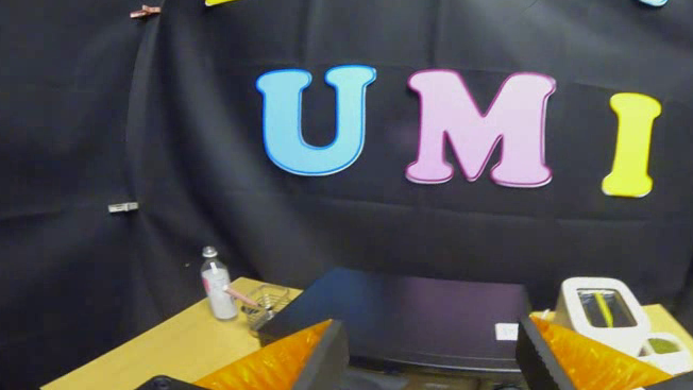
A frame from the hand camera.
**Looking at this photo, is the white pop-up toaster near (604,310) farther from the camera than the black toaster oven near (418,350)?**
yes

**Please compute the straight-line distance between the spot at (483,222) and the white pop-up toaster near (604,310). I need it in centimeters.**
approximately 42.1cm

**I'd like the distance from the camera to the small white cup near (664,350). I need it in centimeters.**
approximately 36.5cm

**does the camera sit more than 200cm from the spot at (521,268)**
no

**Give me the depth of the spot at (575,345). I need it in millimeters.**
approximately 94mm

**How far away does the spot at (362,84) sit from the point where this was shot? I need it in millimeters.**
approximately 815mm

